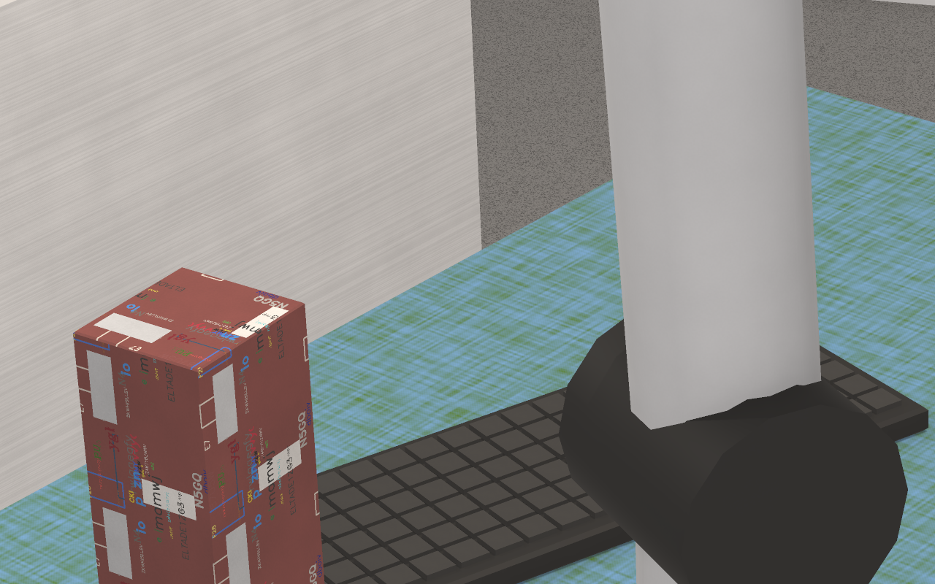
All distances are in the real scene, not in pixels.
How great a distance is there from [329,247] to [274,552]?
31.21 inches

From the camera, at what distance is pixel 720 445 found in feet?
4.647

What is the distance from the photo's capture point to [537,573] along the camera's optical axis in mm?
1680

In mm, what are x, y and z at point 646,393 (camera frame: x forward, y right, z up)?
(1447, 73, -41)

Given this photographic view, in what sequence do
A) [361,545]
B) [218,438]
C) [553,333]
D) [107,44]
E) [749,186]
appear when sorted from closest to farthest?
[749,186]
[218,438]
[361,545]
[553,333]
[107,44]

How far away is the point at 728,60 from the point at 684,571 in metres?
0.213

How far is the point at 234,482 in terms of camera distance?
1.514m

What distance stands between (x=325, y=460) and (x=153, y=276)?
444 millimetres

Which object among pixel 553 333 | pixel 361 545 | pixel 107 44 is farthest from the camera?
pixel 107 44

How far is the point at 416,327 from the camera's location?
191.9cm

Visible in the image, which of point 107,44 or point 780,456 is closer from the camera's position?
point 780,456

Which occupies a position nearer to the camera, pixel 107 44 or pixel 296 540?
pixel 296 540

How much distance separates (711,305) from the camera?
55.48 inches

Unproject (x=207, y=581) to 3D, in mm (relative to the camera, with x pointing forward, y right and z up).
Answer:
(1522, -111, -124)

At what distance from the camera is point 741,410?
1426 millimetres

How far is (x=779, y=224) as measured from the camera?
1.402 m

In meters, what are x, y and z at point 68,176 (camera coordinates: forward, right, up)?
(2.127, -0.238, 0.069)

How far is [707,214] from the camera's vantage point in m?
1.390

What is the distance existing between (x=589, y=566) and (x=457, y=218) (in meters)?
0.761

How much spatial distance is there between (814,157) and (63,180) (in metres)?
0.446

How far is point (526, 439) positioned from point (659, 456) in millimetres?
329

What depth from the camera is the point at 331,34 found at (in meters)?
2.275

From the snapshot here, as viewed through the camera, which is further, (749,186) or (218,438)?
(218,438)
